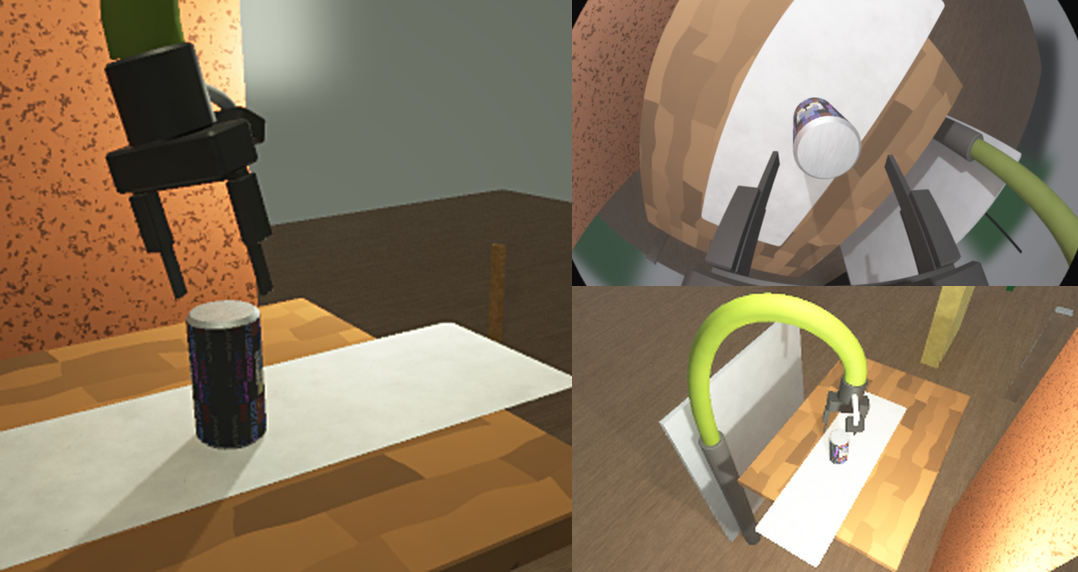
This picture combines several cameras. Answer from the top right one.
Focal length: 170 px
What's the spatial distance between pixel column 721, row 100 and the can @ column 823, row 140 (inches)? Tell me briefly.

Roughly 7.4 inches in a straight line.

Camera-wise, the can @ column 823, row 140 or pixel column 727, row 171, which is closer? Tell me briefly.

the can @ column 823, row 140

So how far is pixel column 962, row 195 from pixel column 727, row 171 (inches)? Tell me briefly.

Around 25.0 inches, point to point.

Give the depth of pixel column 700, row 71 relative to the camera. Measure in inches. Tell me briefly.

8.0 inches, roughly.

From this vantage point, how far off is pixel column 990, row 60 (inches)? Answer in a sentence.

It's roughly 48.4 inches from the lens.

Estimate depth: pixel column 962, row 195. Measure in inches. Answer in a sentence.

I'd estimate 15.8 inches.

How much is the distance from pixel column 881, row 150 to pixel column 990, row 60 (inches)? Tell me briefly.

Around 94.4 inches.

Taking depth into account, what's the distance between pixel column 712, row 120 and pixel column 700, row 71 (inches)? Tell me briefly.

Approximately 3.3 inches.

